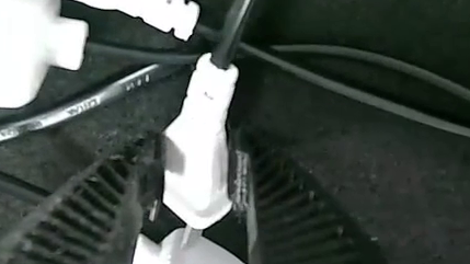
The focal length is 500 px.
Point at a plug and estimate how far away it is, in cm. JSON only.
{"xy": [206, 113], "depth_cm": 11.2}
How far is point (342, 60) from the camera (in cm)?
11.6
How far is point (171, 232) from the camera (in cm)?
13.9
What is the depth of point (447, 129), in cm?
12.0
